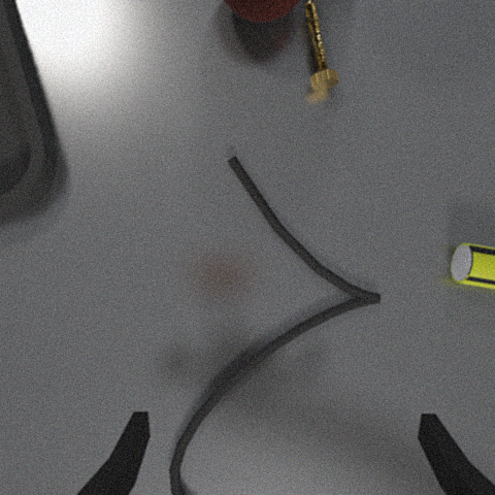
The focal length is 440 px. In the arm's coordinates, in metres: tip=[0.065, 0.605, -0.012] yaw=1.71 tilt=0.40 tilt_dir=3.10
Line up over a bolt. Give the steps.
Bolt: at (319, 53)
Where the gripper would land: (262, 372)
Error right in the image: about 0.028 m
Error up in the image: about 0.167 m
Image right, in the arm's axes = (cos(yaw), sin(yaw)) = (cos(1.71), sin(1.71)) = (-0.139, 0.990)
Image up, in the arm's axes = (-sin(yaw), cos(yaw)) = (-0.990, -0.139)
Move = error right * image right + error up * image up = 0.028 * (-0.139, 0.990) + 0.167 * (-0.990, -0.139) = (-0.169, 0.005) m
New position = tip + move = (0.065, 0.605) + (-0.169, 0.005) = (-0.104, 0.610) m
Length of the move = sqrt((-0.169)^2 + 0.005^2) = 0.169 m
Lined up before the move (within 0.02 m)? 0.169 >= 0.02, so no
